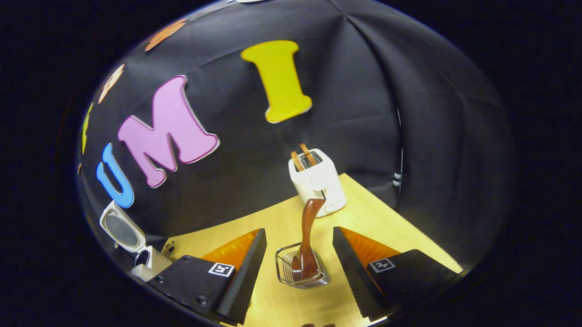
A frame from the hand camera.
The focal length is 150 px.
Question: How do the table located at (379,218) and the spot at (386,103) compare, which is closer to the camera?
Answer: The table located at (379,218)

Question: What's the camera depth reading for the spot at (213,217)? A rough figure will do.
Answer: 0.53 m

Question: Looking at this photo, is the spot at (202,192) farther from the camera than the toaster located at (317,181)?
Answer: Yes

